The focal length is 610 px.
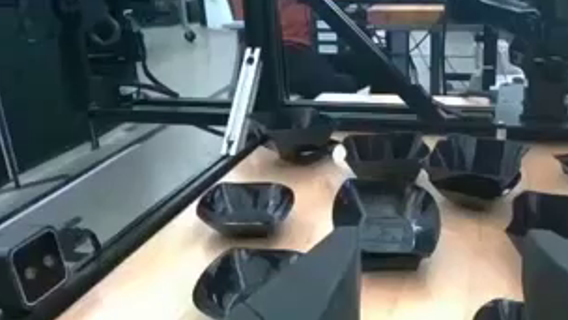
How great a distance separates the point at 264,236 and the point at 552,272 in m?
0.503

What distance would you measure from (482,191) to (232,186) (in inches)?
9.78

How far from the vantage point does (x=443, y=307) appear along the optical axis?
0.442 meters

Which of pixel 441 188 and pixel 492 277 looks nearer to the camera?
pixel 492 277

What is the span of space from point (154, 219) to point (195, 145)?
27.5 centimetres

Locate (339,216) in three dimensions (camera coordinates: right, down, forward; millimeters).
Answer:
(49, 48, 523)

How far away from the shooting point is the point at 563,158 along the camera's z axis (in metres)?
0.650

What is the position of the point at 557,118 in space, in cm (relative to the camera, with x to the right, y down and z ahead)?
(34.4, -5.2, 72.3)

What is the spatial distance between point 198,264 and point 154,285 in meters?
0.041

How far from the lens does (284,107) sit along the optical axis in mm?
875

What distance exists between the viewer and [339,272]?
3.35 inches

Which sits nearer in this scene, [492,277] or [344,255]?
[344,255]

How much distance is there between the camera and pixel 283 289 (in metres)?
0.080

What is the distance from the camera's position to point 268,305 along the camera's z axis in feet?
0.247

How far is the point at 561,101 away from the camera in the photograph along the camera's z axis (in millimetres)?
707

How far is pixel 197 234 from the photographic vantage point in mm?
591

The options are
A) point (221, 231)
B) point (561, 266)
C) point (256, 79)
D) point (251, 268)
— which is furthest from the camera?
point (256, 79)

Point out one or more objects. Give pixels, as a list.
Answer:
- person [294, 17]
